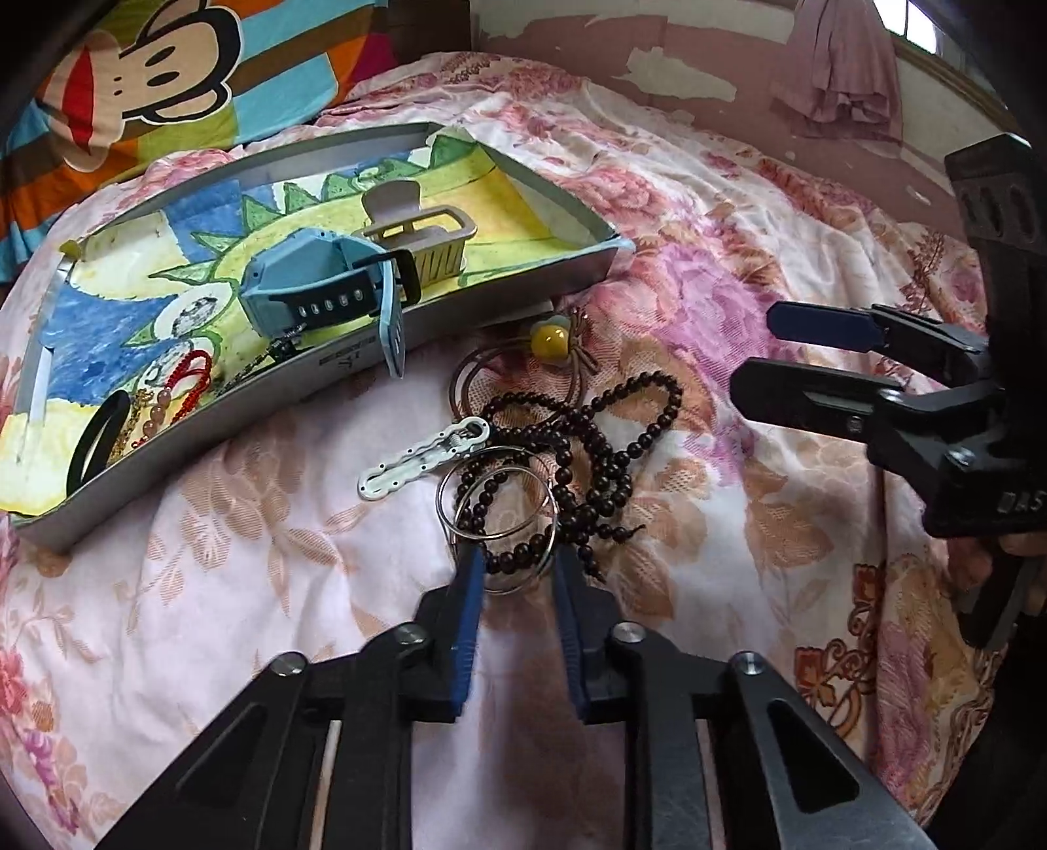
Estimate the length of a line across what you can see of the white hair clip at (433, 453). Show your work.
Physical size: about 6.0 cm
Edges: (357, 490), (490, 426)
Apparent size = sqrt((490 - 357)^2 + (490 - 426)^2) = 148 px
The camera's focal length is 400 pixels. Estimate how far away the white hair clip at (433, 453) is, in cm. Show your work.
Distance = focal length * physical size / apparent size = 400 * 6.0 / 148 = 16.2 cm
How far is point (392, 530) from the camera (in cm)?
13.8
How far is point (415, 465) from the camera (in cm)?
15.7
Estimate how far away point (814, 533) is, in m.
0.14
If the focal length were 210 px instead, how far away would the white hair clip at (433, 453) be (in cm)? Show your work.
Distance = focal length * physical size / apparent size = 210 * 6.0 / 148 = 8.5 cm
